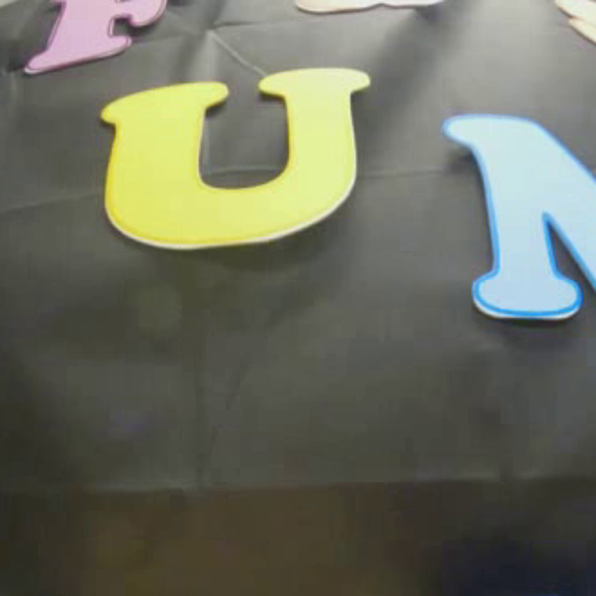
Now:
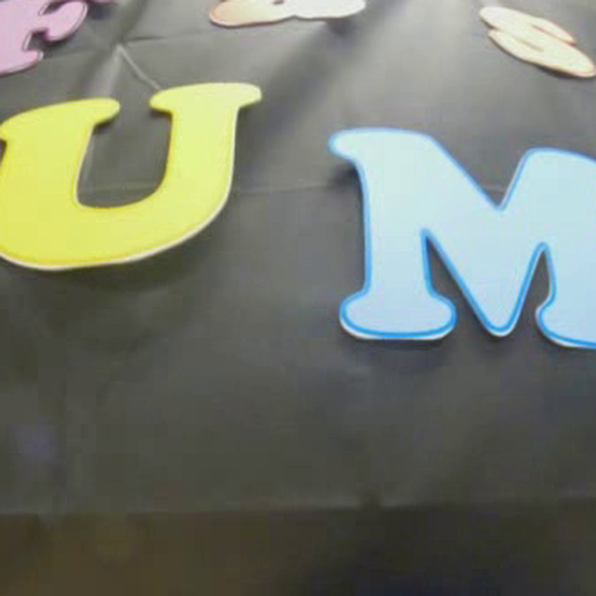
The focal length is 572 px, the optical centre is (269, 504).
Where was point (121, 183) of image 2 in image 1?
[244, 165]
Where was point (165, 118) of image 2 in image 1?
[277, 102]
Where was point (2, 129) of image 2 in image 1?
[108, 112]
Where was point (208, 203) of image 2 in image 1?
[337, 184]
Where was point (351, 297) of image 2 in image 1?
[482, 277]
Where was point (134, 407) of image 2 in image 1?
[271, 384]
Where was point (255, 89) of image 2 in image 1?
[362, 74]
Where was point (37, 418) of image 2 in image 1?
[172, 395]
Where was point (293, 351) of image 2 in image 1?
[427, 329]
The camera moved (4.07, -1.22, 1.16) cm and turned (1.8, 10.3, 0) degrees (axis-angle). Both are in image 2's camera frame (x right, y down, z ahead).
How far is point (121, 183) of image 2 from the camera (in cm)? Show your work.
In image 1: (244, 165)
Lens distortion: too large to triangulate
Estimated depth ≈ 61.8 cm
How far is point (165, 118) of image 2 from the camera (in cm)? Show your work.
In image 1: (277, 102)
Lens distortion: too large to triangulate
Estimated depth ≈ 61.1 cm
